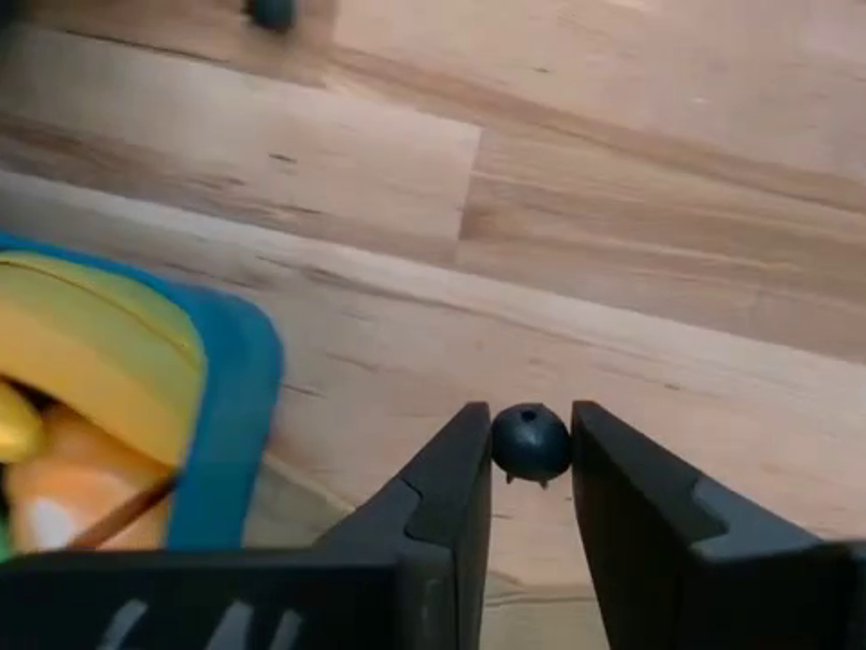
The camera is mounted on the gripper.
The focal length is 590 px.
Suppose the planner flips the frame vertically. Which side, left or right, holds the banana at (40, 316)? -> left
Going to the banana after the blueberry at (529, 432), would the gripper head left or right? -> left
Using screen coordinates where y increases downward, is the dy needed to move a cursor from the banana to the blueberry positive or negative? -> positive
